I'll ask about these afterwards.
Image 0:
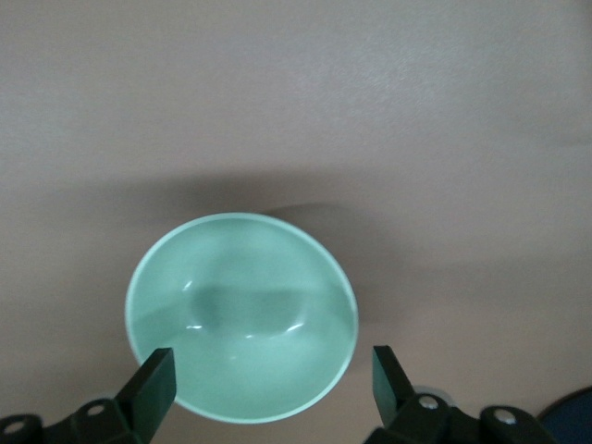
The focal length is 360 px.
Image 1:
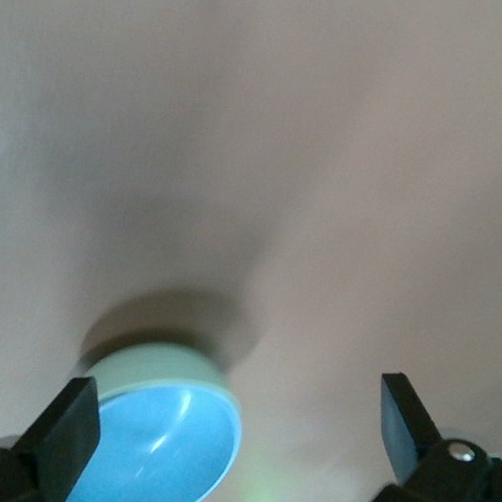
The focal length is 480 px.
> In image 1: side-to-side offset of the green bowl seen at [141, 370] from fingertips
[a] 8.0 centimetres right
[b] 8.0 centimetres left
b
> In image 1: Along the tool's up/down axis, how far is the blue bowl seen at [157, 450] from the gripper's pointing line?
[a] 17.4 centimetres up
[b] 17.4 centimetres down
b
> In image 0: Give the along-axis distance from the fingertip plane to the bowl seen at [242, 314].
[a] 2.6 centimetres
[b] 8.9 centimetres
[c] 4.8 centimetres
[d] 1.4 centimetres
b
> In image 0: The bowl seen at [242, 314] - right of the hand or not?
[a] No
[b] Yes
a
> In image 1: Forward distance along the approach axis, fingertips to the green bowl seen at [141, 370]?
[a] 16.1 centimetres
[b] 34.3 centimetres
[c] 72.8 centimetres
a
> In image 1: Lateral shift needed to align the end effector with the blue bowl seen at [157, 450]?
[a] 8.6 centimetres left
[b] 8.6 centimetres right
a
